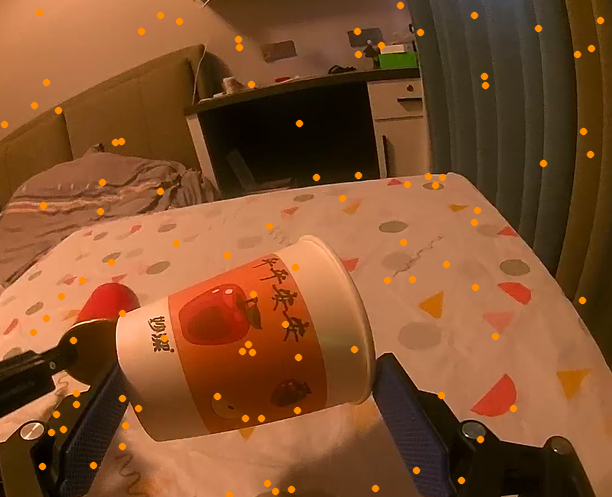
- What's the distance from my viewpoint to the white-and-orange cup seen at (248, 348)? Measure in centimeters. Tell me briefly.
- Around 9.4 cm.
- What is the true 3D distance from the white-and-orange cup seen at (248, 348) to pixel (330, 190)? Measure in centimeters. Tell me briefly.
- Around 44.4 cm.
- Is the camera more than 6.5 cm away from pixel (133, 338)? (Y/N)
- Y.
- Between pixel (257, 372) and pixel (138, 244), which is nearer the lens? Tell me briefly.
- The closer one is pixel (257, 372).
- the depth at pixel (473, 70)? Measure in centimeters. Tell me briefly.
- Estimated at 64.1 cm.
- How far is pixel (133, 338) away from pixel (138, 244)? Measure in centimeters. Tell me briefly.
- It's about 42.2 cm.
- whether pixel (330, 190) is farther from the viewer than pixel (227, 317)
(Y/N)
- Y.
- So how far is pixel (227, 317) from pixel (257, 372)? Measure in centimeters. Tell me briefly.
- About 1.8 cm apart.
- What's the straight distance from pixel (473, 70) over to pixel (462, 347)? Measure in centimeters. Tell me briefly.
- 69.1 cm or so.
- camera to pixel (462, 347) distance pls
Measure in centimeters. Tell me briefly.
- About 21.7 cm.
